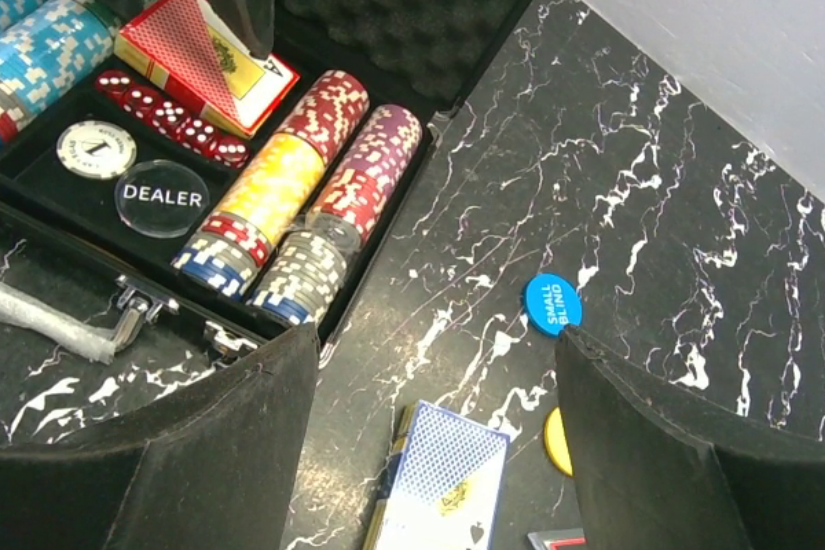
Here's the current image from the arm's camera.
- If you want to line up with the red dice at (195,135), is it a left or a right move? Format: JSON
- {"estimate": "left"}
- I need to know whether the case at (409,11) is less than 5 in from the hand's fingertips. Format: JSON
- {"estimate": false}
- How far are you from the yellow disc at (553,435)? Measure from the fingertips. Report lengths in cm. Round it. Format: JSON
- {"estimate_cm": 25}
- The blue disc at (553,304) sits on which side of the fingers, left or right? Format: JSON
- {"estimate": "right"}
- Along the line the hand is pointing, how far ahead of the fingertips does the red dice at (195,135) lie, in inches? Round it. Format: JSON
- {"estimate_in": 7}
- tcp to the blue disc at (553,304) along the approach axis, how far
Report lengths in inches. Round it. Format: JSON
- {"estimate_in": 6}
